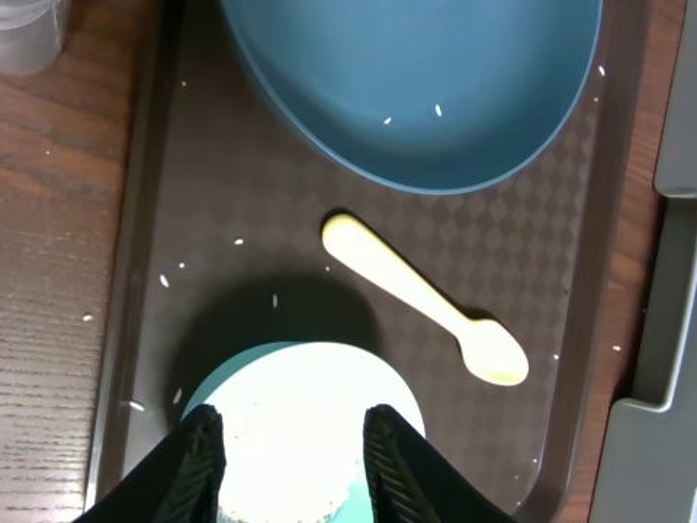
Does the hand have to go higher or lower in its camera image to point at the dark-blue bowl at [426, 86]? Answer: Up, as the camera sees it.
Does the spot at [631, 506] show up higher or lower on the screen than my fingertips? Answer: In the frame, the spot at [631, 506] appears lower than the fingertips.
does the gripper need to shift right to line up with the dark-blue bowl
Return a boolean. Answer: true
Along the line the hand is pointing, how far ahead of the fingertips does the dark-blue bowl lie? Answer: The dark-blue bowl is 199 mm ahead.
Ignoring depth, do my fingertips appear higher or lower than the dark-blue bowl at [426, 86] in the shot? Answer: In the shot, the fingertips appear lower than the dark-blue bowl at [426, 86].
